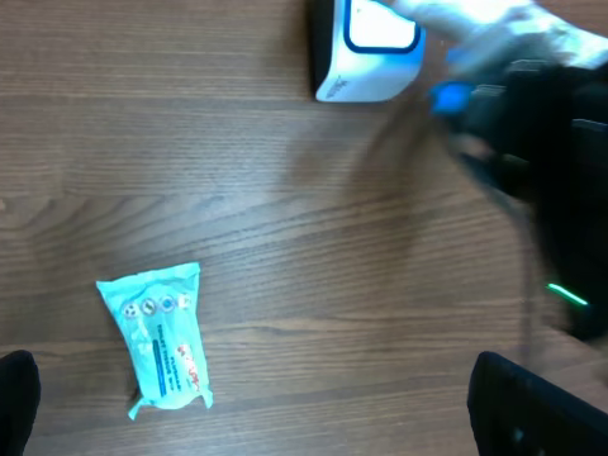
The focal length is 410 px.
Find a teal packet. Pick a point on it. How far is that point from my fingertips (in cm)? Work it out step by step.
Where the fingertips would meet: at (244, 374), depth ≈ 9.5 cm
Teal packet: at (164, 336), depth ≈ 34.4 cm
Forward = object depth - fingertip depth = 34.4 - 9.5 = 24.9 cm
Right of the fingertips ≈ -7.0 cm
Down from the fingertips ≈ 5.6 cm
Total distance = sqrt(forward^2 + right^2 + down^2) = sqrt(24.9^2 + (-7.0)^2 + 5.6^2) = 26.5 cm
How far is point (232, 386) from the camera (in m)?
0.38
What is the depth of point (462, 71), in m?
0.23
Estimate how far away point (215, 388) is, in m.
0.38
